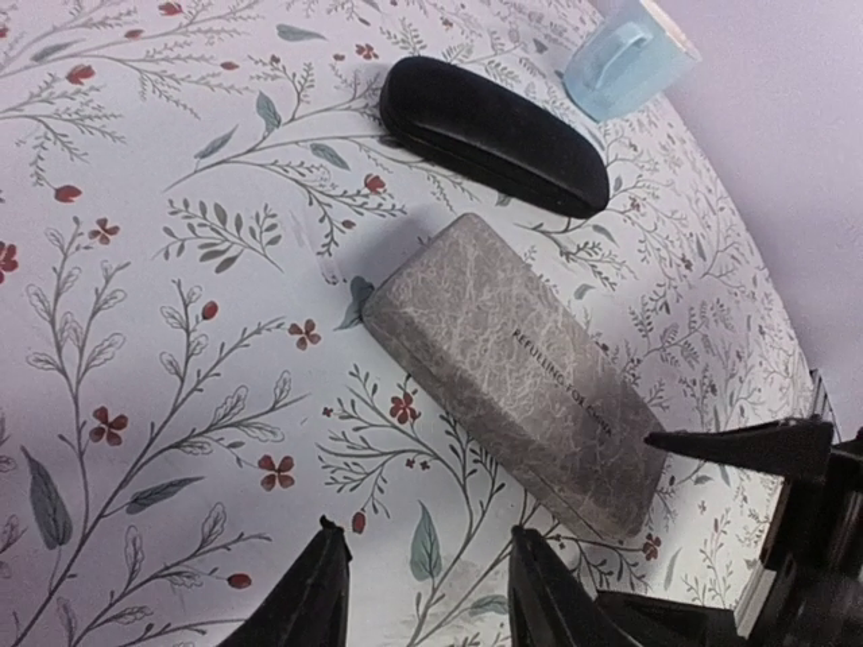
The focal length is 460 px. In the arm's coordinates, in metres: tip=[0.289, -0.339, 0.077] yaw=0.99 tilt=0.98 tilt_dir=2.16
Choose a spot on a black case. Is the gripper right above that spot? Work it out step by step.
Black case: at (460, 120)
Spot straight below the gripper: (328, 533)
Gap right in the picture ≈ 0.042 m
Gap up in the picture ≈ 0.194 m
Picture right, in the arm's axes = (cos(yaw), sin(yaw)) = (cos(0.99), sin(0.99)) = (0.549, 0.836)
Picture up, in the arm's axes = (-sin(yaw), cos(yaw)) = (-0.836, 0.549)
Move = gap right × picture right + gap up × picture up = 0.042 × (0.549, 0.836) + 0.194 × (-0.836, 0.549) = (-0.139, 0.142) m
New position = tip + move = (0.289, -0.339) + (-0.139, 0.142) = (0.150, -0.197) m
Distance to move = √((-0.139)² + 0.142²) = 0.199 m
Lined up (within 0.02 m)? 0.199 ≥ 0.02, so no
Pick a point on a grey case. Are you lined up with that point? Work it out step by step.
Grey case: at (483, 336)
Spot straight below the gripper: (328, 533)
Gap right in the picture ≈ 0.045 m
Gap up in the picture ≈ 0.074 m
Picture right, in the arm's axes = (cos(yaw), sin(yaw)) = (cos(0.99), sin(0.99)) = (0.549, 0.836)
Picture up, in the arm's axes = (-sin(yaw), cos(yaw)) = (-0.836, 0.549)
Move = gap right × picture right + gap up × picture up = 0.045 × (0.549, 0.836) + 0.074 × (-0.836, 0.549) = (-0.037, 0.078) m
New position = tip + move = (0.289, -0.339) + (-0.037, 0.078) = (0.252, -0.261) m
Distance to move = √((-0.037)² + 0.078²) = 0.086 m
Lined up (within 0.02 m)? 0.086 ≥ 0.02, so no
